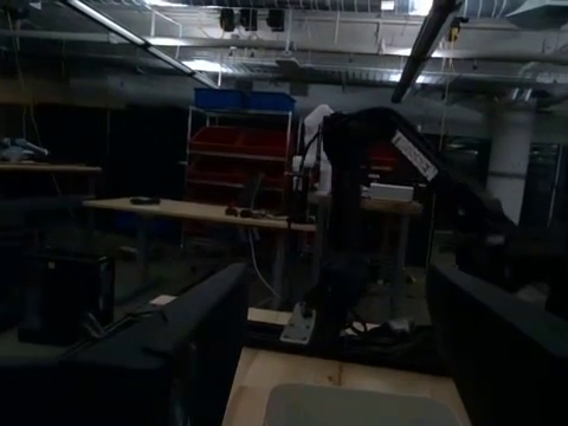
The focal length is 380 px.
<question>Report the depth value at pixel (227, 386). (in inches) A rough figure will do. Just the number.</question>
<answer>3</answer>
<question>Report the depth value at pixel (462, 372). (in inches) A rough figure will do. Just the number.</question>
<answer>3</answer>
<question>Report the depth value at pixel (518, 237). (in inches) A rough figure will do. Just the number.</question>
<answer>17</answer>
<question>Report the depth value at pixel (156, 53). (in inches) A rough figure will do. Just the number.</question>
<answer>170</answer>
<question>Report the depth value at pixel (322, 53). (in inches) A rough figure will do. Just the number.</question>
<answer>168</answer>
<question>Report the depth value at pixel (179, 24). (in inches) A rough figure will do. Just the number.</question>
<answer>163</answer>
